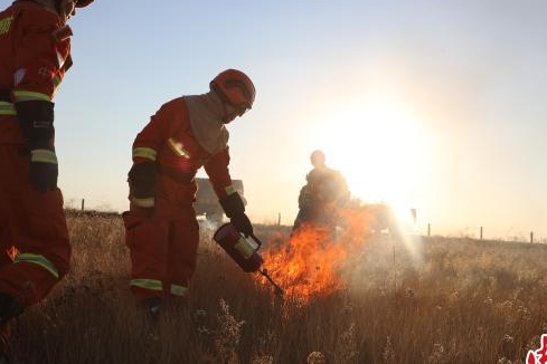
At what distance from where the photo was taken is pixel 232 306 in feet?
14.0

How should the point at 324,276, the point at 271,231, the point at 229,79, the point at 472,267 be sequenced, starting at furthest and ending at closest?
the point at 271,231
the point at 472,267
the point at 324,276
the point at 229,79

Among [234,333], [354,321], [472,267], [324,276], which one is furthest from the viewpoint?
[472,267]

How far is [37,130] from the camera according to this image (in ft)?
9.21

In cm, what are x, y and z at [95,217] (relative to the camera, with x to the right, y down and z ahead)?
(-448, 88, 1372)

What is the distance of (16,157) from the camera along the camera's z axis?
9.51 feet

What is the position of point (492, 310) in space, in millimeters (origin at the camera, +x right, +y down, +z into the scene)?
(1908, 1121, 4744)

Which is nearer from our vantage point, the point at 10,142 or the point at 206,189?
the point at 10,142

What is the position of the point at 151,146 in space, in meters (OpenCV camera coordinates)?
(-1.00, -0.29, 4.45)

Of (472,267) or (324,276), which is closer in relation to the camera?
(324,276)

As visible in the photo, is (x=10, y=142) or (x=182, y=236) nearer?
(x=10, y=142)

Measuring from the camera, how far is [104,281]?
5085 millimetres

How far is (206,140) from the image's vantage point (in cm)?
467

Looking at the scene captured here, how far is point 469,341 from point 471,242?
20541mm

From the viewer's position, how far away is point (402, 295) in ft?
17.8

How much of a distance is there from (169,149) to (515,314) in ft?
10.7

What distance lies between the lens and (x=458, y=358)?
321 centimetres

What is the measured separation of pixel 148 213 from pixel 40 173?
1524mm

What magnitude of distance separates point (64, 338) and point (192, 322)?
38.9 inches

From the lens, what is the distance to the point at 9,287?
2.70 metres

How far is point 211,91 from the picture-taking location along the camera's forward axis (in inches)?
192

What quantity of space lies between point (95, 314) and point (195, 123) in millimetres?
1750

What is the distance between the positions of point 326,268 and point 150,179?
2.65 m
